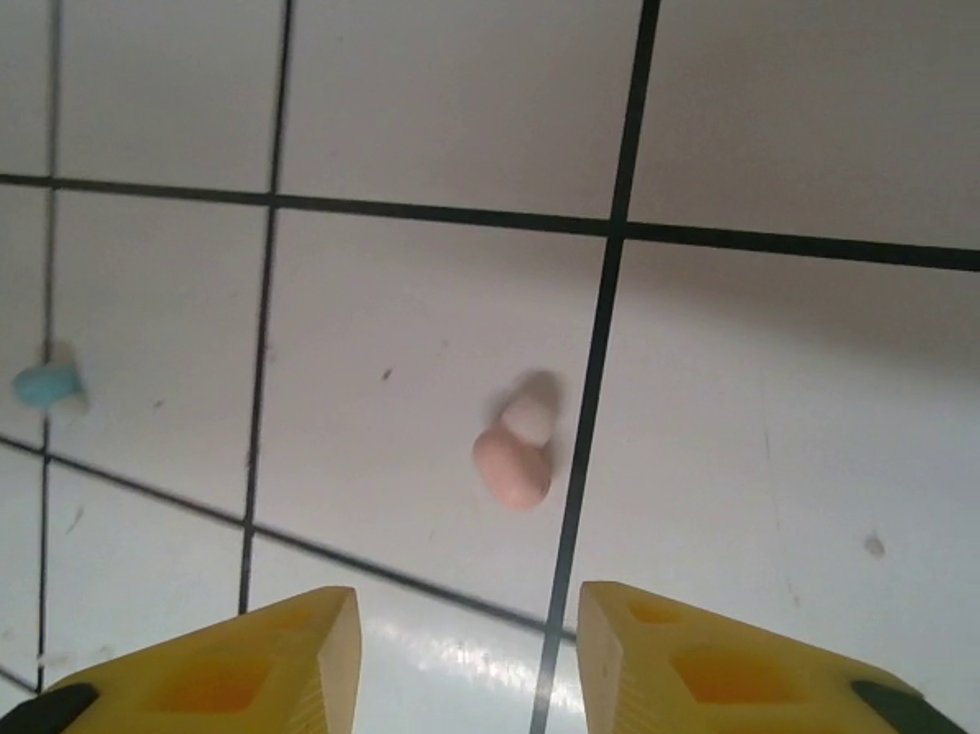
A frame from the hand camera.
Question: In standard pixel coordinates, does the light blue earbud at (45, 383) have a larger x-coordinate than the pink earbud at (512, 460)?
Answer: No

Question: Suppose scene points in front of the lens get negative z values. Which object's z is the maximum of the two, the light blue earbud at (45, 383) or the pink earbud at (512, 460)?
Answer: The pink earbud

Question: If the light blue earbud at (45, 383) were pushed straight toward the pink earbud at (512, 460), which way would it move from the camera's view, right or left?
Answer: Right

